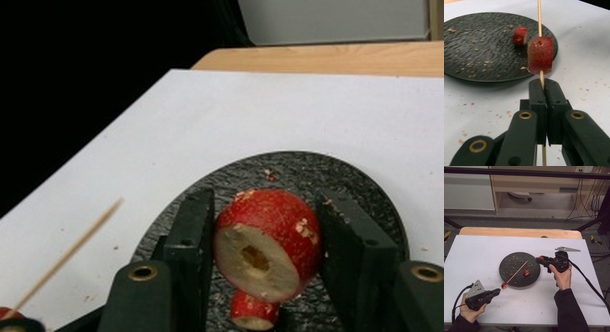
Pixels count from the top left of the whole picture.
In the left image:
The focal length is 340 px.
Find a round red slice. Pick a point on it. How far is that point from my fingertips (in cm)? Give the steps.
Where the fingertips would meet: pixel (262, 206), depth ≈ 11.2 cm
Round red slice: pixel (265, 242), depth ≈ 8.6 cm
Ahead = object depth − fingertip depth = 8.6 − 11.2 = -2.6 cm
Right of the fingertips ≈ -0.1 cm
Down from the fingertips ≈ 0.8 cm
Straight-line distance = √(ahead² + right² + down²) = √((-2.6)² + (-0.1)² + 0.8²) = 2.7 cm
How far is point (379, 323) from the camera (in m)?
0.073
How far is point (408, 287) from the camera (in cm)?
6.1
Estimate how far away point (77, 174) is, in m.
0.485
